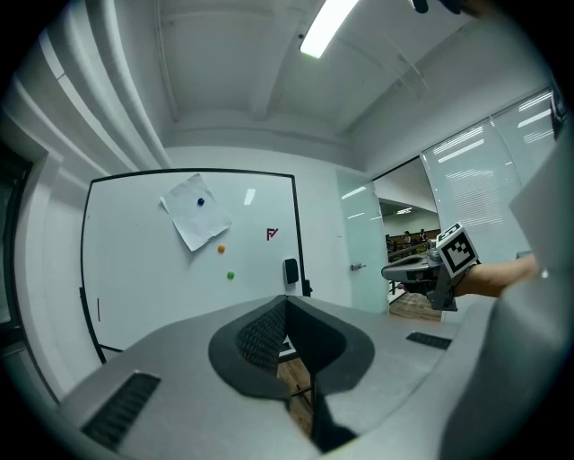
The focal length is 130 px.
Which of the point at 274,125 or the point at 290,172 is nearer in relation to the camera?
the point at 290,172

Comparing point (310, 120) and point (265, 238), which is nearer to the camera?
point (265, 238)

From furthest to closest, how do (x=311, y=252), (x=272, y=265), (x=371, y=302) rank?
(x=371, y=302) > (x=311, y=252) > (x=272, y=265)

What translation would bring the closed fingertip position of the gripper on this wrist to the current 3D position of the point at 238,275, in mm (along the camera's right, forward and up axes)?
(-221, 447, -146)

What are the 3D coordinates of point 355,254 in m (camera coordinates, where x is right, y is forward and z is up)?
(0.936, 1.719, -0.339)

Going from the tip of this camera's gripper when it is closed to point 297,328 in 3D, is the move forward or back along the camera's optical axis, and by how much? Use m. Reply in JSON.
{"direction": "back", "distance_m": 0.024}

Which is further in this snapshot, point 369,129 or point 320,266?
point 369,129

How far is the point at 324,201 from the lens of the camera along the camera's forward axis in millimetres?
1700

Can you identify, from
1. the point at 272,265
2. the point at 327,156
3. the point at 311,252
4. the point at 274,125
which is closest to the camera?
the point at 272,265

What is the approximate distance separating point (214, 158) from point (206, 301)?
149.0 cm

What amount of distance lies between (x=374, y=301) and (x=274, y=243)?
6.628ft

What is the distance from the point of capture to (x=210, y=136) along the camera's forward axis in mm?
1464

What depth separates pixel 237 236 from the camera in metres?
0.583

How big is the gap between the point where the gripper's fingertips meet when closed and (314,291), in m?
1.497

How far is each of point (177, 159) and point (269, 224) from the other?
149.2cm

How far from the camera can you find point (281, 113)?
6.364 feet

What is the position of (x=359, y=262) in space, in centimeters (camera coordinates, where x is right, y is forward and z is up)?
(97.0, 167.1, -44.3)

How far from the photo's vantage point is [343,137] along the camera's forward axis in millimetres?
2395

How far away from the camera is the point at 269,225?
647 mm

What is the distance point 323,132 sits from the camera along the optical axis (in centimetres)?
220.4

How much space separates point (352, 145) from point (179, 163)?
301.0cm

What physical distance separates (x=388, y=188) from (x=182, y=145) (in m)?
3.716

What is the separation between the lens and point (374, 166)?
6.786ft

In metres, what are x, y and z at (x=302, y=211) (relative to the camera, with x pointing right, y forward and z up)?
(0.183, 1.561, 0.213)

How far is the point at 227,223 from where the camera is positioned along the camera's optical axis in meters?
0.560

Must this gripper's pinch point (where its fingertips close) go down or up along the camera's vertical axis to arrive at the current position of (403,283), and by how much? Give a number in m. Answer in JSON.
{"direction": "down", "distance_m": 0.055}

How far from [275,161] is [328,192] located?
2.649 ft
